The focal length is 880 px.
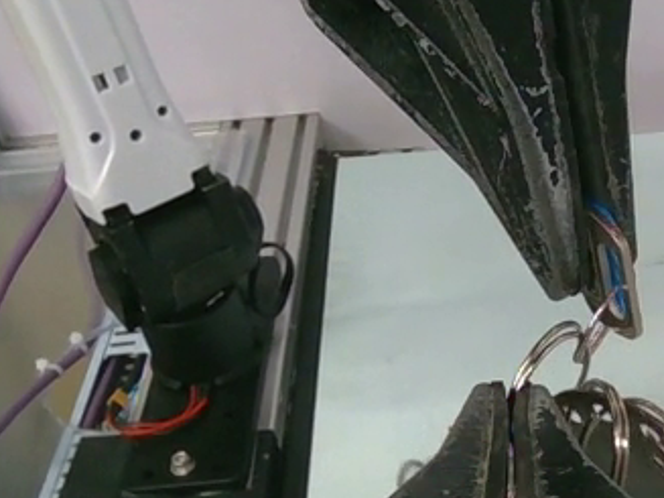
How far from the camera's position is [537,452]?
10.3 cm

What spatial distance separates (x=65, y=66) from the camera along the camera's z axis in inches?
17.40

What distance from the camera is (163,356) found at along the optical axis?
54.8 cm

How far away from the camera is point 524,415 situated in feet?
0.392

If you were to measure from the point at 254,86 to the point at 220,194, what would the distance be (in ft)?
1.154

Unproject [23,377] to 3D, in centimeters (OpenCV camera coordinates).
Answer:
(-19.7, 8.5, 62.3)

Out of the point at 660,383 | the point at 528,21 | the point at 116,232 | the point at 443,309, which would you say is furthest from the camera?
the point at 443,309

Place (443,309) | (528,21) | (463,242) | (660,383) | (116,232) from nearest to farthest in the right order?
(528,21)
(116,232)
(660,383)
(443,309)
(463,242)

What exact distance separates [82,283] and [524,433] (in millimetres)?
612

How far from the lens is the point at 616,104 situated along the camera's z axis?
0.136 metres

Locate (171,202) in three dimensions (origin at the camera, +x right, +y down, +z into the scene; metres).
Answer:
(-0.080, -0.024, 0.485)

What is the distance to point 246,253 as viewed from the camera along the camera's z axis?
1.650 feet

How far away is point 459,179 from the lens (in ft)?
2.338

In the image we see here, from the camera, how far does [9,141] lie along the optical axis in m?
0.864

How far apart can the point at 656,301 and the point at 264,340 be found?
0.263m

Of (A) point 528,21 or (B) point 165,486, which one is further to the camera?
(B) point 165,486

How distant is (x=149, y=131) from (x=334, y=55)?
35.2 centimetres

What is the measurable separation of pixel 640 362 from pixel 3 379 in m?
0.417

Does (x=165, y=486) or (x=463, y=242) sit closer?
(x=165, y=486)

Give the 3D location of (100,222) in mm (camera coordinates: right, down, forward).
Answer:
(-113, -12, 477)

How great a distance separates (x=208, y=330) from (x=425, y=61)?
1.266ft

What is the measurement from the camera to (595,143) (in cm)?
13.8
